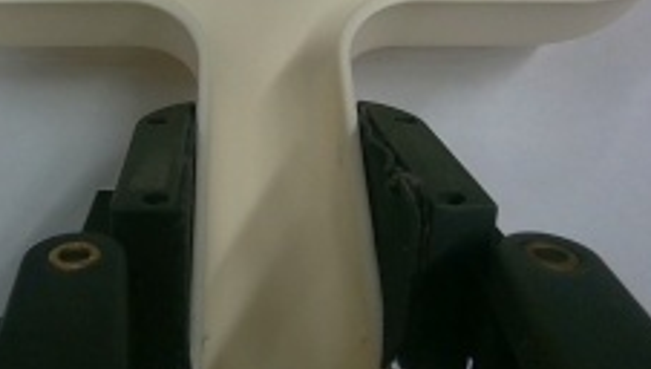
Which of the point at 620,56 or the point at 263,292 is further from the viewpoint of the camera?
the point at 620,56

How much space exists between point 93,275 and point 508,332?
4.3 cm

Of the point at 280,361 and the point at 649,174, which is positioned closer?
the point at 280,361

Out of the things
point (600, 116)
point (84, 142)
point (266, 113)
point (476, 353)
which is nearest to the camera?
point (476, 353)

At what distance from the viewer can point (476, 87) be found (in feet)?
0.50

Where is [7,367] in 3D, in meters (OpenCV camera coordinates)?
(-0.027, 0.016, 0.051)

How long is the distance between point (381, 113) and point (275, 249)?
0.03 meters

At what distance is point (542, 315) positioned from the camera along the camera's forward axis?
0.211ft

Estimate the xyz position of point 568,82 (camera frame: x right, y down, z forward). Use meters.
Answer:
(0.056, -0.024, 0.156)

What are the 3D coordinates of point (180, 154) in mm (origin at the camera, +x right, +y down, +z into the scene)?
(-19, -4, 81)

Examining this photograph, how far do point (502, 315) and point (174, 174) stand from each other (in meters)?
0.04

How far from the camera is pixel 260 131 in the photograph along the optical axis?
0.11 metres

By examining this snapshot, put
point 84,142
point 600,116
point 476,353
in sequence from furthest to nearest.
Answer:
point 600,116 > point 84,142 > point 476,353

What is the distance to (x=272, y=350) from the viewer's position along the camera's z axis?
93 mm

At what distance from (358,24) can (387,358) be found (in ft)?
0.17

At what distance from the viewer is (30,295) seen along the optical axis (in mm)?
59

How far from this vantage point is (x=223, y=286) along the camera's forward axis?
3.80 inches

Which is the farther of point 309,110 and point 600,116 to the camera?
point 600,116

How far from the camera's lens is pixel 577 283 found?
0.228 feet

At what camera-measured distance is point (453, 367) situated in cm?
8.2

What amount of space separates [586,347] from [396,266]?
0.95 inches

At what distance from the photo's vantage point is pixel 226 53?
0.12 metres

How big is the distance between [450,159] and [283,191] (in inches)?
1.19
